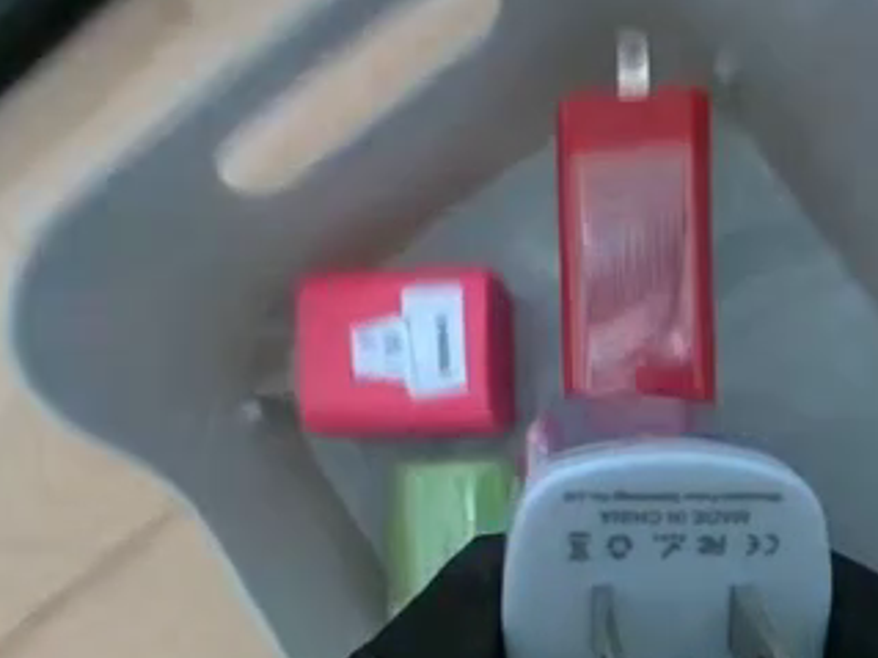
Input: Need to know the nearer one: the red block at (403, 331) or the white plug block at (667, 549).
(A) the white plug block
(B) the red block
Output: (A)
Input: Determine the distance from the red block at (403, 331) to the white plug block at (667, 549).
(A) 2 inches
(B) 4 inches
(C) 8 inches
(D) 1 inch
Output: (B)
